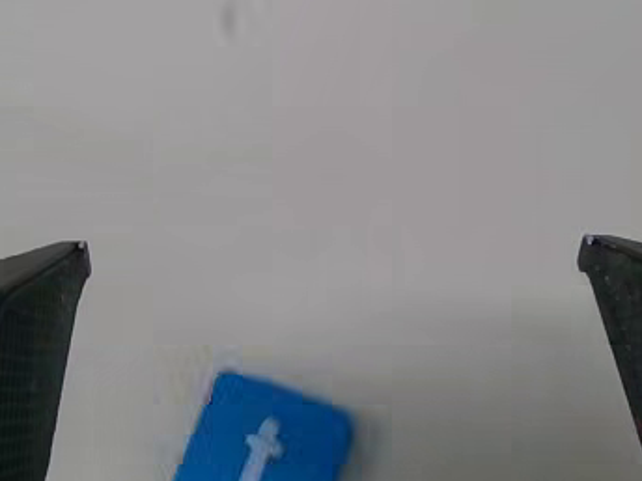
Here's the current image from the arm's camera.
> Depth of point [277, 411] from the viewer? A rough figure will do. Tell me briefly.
The depth is 16 centimetres.
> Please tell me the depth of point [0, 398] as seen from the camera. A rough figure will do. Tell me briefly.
I'd estimate 7 centimetres.
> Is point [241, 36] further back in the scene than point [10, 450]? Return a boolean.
True
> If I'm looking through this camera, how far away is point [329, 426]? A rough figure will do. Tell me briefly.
Maybe 16 centimetres.
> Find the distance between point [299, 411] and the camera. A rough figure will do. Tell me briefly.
Roughly 16 centimetres from the viewpoint.
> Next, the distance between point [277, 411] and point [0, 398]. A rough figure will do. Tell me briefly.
Approximately 9 centimetres.
